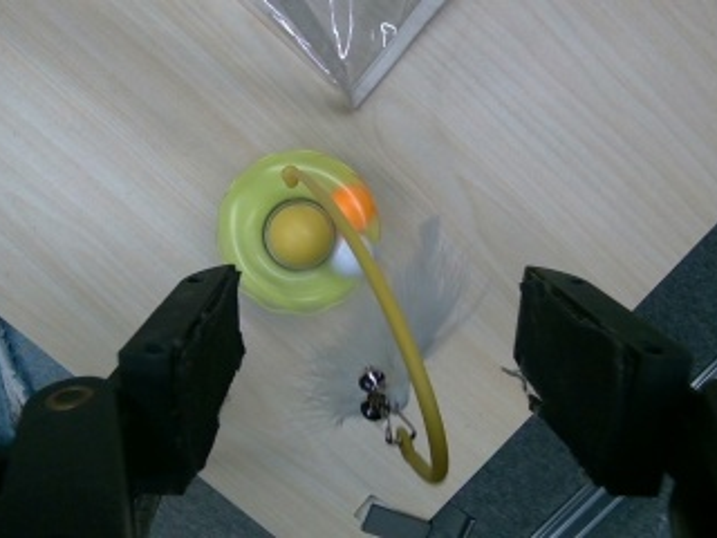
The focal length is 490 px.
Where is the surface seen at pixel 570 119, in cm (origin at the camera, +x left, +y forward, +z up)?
(-13.0, 30.5, 9.2)

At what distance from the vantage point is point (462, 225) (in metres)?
0.309

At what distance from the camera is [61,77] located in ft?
0.921

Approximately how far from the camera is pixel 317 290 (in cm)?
25.6

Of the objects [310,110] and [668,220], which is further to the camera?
[668,220]

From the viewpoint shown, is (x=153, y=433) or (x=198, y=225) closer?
(x=153, y=433)

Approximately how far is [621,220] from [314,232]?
204mm

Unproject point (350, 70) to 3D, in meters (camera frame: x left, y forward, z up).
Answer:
(0.005, 0.289, 0.118)

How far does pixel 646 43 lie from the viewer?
0.302 metres

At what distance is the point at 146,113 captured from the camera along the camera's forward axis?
287 mm

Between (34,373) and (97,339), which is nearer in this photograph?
(97,339)

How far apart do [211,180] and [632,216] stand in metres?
0.266

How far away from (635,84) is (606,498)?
1046mm

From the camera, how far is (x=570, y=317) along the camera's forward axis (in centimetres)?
8.4

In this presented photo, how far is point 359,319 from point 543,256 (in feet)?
0.407

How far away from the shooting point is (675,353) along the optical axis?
6.7 cm

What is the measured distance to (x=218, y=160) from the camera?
293 millimetres
